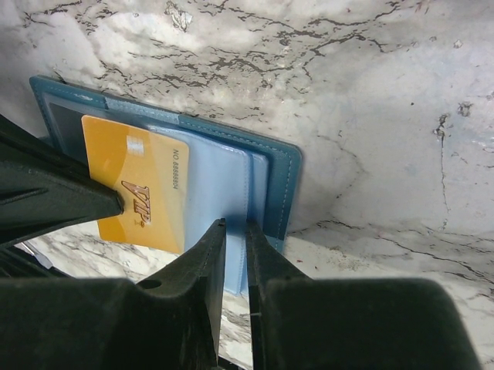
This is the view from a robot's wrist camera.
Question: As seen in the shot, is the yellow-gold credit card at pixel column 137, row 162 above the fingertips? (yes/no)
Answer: yes

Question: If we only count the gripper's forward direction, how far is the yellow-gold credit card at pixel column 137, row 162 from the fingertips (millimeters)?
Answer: roughly 25 mm

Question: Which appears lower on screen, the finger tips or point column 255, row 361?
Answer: point column 255, row 361

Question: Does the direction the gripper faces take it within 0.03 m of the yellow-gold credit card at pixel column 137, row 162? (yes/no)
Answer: no

